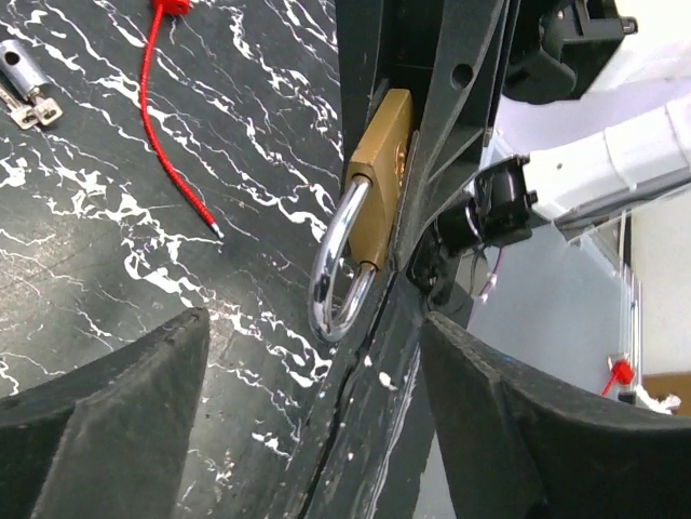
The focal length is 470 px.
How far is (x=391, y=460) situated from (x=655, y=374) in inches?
85.79

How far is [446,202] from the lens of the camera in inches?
8.88

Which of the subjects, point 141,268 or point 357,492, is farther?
point 357,492

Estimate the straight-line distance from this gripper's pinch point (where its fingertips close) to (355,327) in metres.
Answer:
0.361

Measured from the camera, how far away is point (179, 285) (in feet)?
1.286

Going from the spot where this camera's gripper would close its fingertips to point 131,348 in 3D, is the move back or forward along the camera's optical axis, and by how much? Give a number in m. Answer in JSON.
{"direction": "back", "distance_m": 0.044}

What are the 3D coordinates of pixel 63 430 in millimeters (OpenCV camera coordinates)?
(-41, 25, 64)

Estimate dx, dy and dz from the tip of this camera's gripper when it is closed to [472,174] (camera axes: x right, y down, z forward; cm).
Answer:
(7.3, -6.1, 8.5)

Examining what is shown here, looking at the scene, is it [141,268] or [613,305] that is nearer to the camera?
[141,268]

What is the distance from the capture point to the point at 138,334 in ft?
1.182

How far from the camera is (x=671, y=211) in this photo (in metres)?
2.860

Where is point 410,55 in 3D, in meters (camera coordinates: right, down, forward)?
(0.029, -0.091, 0.211)

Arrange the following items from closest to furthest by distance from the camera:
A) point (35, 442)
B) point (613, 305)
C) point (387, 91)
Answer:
1. point (35, 442)
2. point (387, 91)
3. point (613, 305)

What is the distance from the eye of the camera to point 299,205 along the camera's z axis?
50.3 cm

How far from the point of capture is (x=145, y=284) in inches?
14.74

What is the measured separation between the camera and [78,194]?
0.361m

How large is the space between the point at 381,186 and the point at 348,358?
0.338 meters

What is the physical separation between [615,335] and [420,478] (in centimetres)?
57.8

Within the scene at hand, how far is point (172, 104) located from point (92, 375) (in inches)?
16.10

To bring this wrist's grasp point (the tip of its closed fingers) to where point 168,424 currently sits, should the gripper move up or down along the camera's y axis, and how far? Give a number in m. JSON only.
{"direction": "down", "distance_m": 0.021}

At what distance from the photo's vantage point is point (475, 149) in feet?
0.752

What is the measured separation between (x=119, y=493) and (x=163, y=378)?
0.093 feet

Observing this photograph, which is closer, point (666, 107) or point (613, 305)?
point (666, 107)

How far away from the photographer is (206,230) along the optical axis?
16.71 inches

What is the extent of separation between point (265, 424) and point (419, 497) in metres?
0.197

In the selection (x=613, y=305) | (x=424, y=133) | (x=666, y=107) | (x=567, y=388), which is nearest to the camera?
(x=567, y=388)

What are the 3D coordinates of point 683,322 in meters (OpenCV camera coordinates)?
(1.656, 0.310, 2.357)
